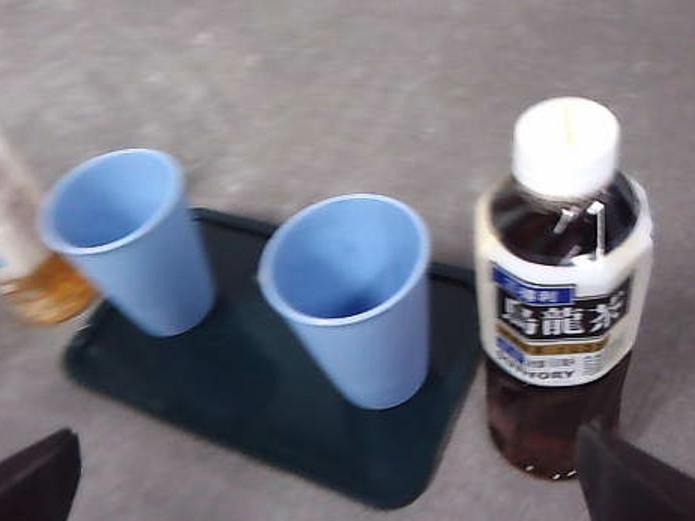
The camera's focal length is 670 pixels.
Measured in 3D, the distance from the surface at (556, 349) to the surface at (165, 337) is 0.28 m.
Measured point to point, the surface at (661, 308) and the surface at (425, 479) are 0.17 m apart.
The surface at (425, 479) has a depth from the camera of 0.36 m.
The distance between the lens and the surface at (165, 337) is 0.45 m.
